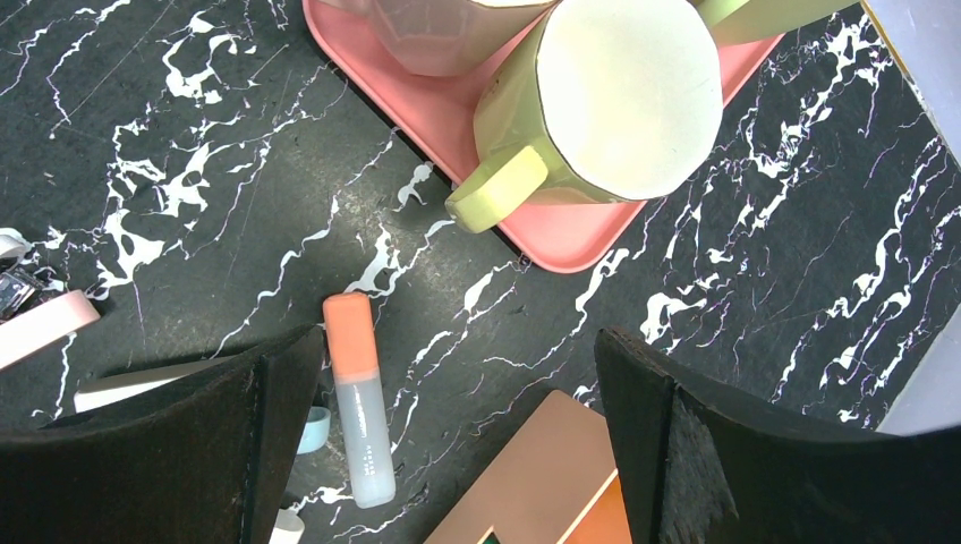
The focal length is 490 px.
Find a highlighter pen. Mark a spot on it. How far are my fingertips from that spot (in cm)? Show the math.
Where the fingertips would meet: at (455, 335), depth ≈ 14.9 cm
Highlighter pen: at (348, 320), depth ≈ 25.1 cm
Ahead = object depth − fingertip depth = 25.1 − 14.9 = 10.2 cm
Right of the fingertips ≈ -6.0 cm
Down from the fingertips ≈ 0.4 cm
Distance = √(ahead² + right² + down²) = √(10.2² + (-6.0)² + 0.4²) = 11.8 cm
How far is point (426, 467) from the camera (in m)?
0.29
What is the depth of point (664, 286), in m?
0.33
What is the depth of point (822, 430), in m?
0.07
